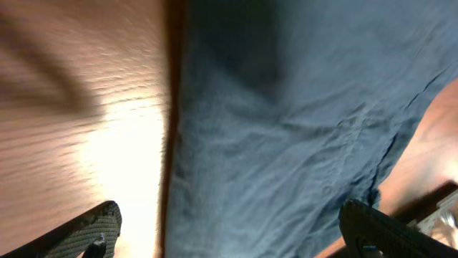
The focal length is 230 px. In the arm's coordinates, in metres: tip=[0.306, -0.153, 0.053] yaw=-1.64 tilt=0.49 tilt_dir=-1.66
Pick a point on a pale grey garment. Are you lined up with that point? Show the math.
Pale grey garment: at (315, 75)
Going straight down, the gripper lands at: (183, 146)
Error right in the image ≈ 0.102 m
Error up in the image ≈ 0.033 m
Image right, in the arm's axes = (cos(yaw), sin(yaw)) = (cos(-1.64), sin(-1.64)) = (-0.069, -0.998)
Image up, in the arm's axes = (-sin(yaw), cos(yaw)) = (0.998, -0.069)
Move = error right · image right + error up · image up = 0.102 · (-0.069, -0.998) + 0.033 · (0.998, -0.069) = (0.026, -0.104) m
New position = tip + move = (0.306, -0.153) + (0.026, -0.104) = (0.332, -0.257) m
Distance to move = √(0.026² + (-0.104)²) = 0.107 m
Lined up (within 0.02 m)? 0.107 ≥ 0.02, so no
